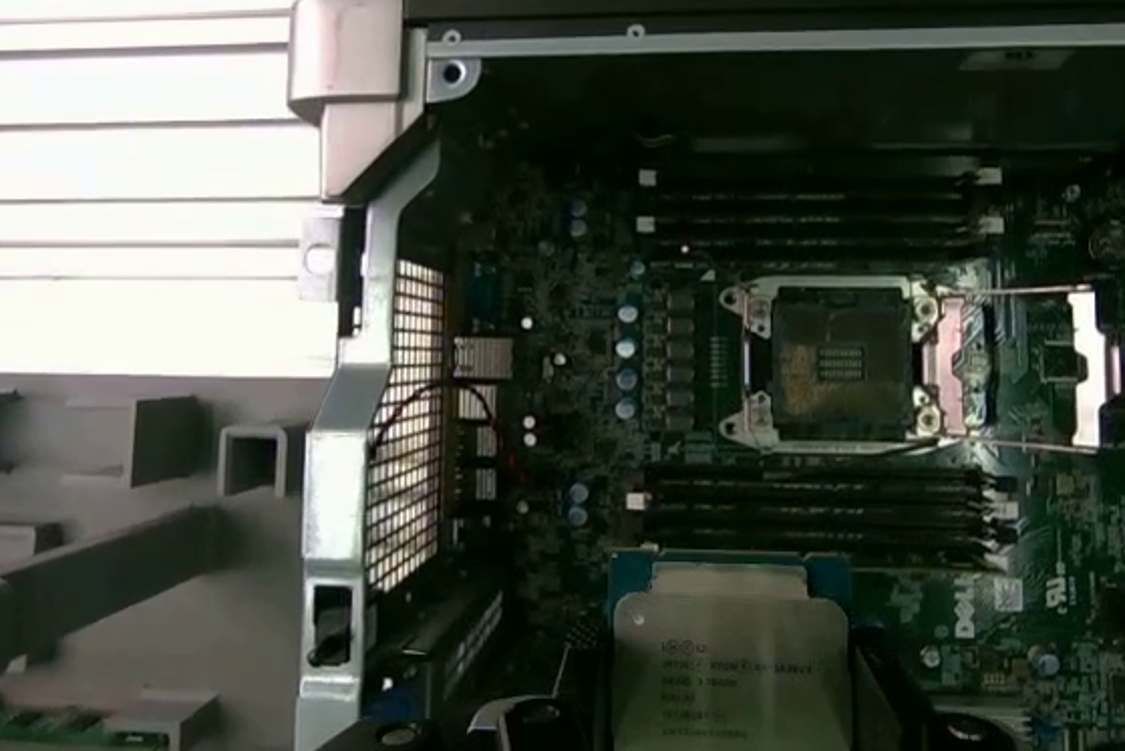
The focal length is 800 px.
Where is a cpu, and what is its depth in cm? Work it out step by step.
Position in the image: (731, 657)
Edges: (612, 656), (852, 656)
Size in the image = 852 − 612 = 240 px
True size ≈ 4.4 cm
Distance = focal length × true size ÷ size in the image = 800 × 4.4 ÷ 240 = 14.7 cm
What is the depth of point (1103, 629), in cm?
31.8
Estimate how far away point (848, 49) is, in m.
0.200
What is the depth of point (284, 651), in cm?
36.1
